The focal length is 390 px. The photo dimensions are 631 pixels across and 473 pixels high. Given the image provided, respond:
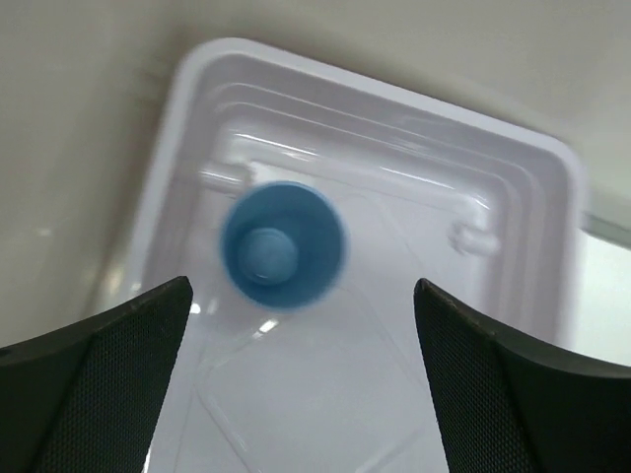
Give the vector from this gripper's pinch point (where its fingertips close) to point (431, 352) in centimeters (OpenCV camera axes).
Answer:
(4.3, 1.9, -2.7)

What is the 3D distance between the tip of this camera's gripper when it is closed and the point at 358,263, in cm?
29.0

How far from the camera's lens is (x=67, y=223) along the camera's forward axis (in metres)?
0.31

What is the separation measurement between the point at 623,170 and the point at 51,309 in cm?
55.5

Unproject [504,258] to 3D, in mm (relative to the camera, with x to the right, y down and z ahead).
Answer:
(215, 21, 439)

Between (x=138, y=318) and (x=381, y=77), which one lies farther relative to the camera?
(x=381, y=77)

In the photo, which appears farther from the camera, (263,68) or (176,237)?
(176,237)

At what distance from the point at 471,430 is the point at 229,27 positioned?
368mm

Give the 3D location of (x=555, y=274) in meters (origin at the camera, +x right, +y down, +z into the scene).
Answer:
(0.233, 0.033, 0.372)

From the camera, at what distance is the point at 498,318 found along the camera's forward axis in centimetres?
42.6

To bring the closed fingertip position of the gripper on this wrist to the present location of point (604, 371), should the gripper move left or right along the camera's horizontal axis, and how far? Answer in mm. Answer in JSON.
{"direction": "right", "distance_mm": 53}

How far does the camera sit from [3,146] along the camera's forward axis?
0.748 feet

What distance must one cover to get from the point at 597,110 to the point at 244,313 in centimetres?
36.7

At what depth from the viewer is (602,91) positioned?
291 millimetres

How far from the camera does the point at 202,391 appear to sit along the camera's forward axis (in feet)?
1.26

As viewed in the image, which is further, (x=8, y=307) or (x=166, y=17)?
(x=166, y=17)

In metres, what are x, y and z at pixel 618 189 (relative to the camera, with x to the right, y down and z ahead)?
(0.340, -0.057, 0.430)

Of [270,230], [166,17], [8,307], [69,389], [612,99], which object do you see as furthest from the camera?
[270,230]

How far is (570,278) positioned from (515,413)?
1.159 ft

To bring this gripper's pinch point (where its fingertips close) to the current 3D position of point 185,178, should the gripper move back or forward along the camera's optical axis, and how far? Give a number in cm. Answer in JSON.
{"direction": "forward", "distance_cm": 19.3}

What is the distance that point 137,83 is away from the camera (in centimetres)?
33.5

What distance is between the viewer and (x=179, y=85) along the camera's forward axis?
0.987ft

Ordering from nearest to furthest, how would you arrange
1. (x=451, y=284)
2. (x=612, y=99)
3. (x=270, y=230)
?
(x=612, y=99) < (x=270, y=230) < (x=451, y=284)

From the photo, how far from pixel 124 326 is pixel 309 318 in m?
0.33

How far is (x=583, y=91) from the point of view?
0.976 feet

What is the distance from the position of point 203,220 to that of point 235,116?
0.367 ft

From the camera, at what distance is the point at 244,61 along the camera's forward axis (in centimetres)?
32.7
